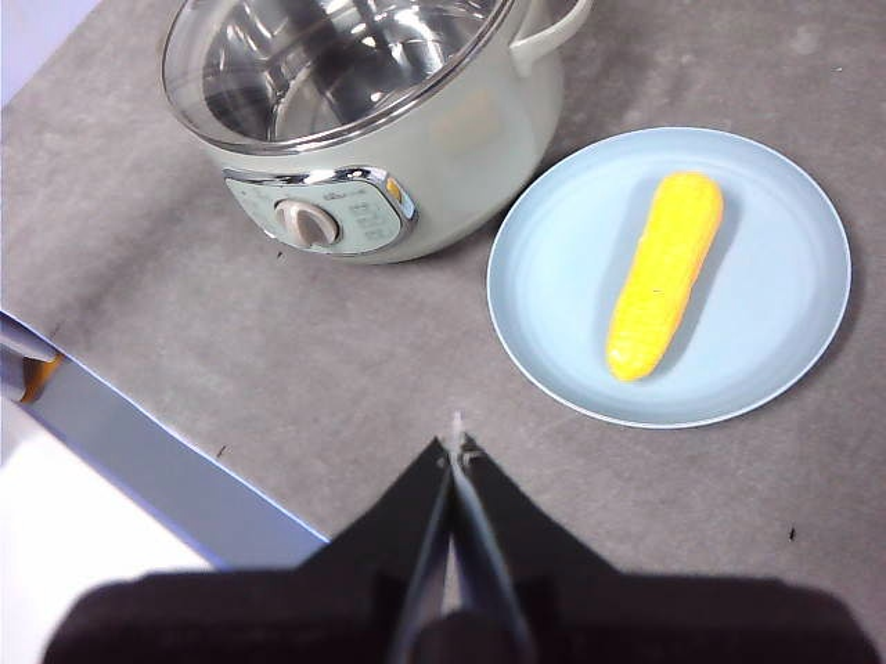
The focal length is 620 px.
Scanning the image column by column from right to left, which do you reach first, the corn or the steamer? Answer in JSON.

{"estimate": "the corn"}

Suppose someone at the camera is told the steamer is leftward of the corn. Were they told the truth? Answer in JSON.

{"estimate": "yes"}

If you scatter-plot the objects' pixel coordinates on matplotlib's default y-up axes without inverting them, which of the corn or the steamer is plotted lower? Answer in JSON.

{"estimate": "the steamer"}

